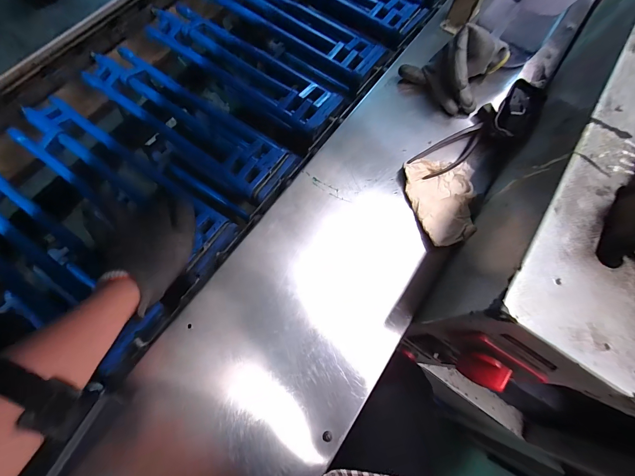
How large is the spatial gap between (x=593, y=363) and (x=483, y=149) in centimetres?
32.7

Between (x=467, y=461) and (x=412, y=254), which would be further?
(x=467, y=461)

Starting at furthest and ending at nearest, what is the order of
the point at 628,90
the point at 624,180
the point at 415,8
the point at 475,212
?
the point at 415,8
the point at 475,212
the point at 628,90
the point at 624,180

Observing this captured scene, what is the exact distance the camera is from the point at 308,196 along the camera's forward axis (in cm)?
39.6

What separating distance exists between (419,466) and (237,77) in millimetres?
1193

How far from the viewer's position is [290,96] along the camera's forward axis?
490 mm

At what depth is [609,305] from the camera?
0.21m

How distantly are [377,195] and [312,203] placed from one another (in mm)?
91

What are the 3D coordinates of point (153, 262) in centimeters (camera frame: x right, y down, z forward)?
(-18.3, 2.7, 32.8)

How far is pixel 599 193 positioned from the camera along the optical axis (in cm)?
24.1

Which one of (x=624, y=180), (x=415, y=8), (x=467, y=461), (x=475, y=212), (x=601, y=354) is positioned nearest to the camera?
(x=601, y=354)

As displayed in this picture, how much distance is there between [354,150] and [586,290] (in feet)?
1.01

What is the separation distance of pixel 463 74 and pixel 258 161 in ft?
1.02

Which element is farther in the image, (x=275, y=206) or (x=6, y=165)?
(x=6, y=165)

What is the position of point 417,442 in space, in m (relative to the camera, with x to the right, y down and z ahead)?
(0.325, 0.666, 0.959)

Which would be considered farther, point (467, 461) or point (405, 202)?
point (467, 461)

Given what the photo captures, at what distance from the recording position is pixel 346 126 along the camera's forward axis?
0.45 meters

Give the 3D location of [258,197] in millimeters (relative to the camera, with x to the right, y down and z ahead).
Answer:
(-85, -59, 425)

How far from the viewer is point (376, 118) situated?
0.46 metres

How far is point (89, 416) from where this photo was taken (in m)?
0.26

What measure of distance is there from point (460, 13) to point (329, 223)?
0.45 m

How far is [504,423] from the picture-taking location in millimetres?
519

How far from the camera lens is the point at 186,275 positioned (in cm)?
38.1
